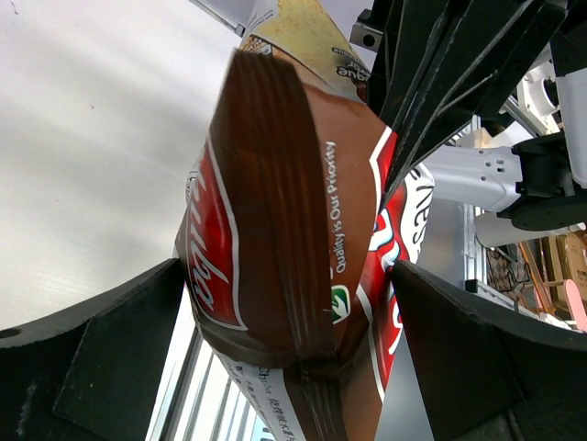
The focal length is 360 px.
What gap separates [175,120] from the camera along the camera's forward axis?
1.511 feet

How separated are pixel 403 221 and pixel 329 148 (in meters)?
0.067

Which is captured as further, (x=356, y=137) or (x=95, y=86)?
(x=95, y=86)

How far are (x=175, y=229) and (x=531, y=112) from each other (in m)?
1.309

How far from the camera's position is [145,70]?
455mm

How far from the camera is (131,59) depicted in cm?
44.7

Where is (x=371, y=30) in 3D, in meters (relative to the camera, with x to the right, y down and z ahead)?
(0.037, -0.092, 0.169)

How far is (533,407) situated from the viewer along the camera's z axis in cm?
6.5

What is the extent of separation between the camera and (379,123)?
103mm

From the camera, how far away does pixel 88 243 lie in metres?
0.367

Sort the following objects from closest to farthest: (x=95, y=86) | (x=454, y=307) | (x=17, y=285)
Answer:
(x=454, y=307)
(x=17, y=285)
(x=95, y=86)

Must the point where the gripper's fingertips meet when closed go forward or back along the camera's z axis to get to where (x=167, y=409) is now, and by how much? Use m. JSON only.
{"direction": "forward", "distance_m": 0.220}

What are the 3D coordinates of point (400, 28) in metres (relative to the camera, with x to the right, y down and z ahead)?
(0.035, -0.065, 0.117)

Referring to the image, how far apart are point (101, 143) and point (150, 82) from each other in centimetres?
11.1

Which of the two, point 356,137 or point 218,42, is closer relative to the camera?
point 356,137

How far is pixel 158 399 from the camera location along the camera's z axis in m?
0.367

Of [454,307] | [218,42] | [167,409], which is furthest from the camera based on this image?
[218,42]

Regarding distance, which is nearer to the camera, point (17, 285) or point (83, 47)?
point (17, 285)

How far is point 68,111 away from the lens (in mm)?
389

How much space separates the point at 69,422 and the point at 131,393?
0.092 ft

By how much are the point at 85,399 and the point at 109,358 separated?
0.011 m

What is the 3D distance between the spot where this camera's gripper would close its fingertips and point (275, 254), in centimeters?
5.3

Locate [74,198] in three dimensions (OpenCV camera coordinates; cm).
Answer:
(-23.0, -2.6, 37.1)

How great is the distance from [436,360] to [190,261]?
8.4 centimetres

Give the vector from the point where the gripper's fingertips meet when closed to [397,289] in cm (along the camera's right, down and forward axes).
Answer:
(4.4, 0.7, -0.4)

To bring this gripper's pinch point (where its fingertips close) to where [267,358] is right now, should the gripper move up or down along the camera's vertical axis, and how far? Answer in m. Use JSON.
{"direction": "down", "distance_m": 0.024}

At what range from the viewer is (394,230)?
142 millimetres
